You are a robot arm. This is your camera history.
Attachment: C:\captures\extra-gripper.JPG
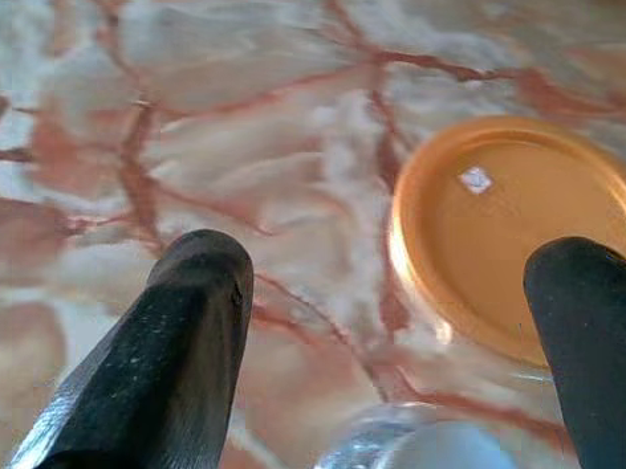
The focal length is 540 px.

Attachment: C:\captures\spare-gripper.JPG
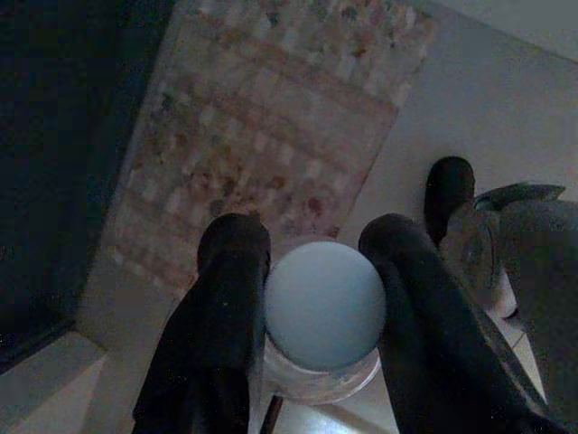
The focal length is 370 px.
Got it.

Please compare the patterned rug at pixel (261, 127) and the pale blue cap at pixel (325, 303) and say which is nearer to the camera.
pale blue cap
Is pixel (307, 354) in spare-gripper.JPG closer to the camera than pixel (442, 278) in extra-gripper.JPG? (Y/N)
Y.
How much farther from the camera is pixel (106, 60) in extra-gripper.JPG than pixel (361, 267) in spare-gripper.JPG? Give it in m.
0.266
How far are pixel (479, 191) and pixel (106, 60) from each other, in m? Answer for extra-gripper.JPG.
0.247
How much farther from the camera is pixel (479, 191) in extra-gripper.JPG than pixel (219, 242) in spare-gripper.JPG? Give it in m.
0.166
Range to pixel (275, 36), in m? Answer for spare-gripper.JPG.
0.595
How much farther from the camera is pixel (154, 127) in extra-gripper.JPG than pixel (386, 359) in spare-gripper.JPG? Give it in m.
0.243
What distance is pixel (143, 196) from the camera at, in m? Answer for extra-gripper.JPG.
0.295
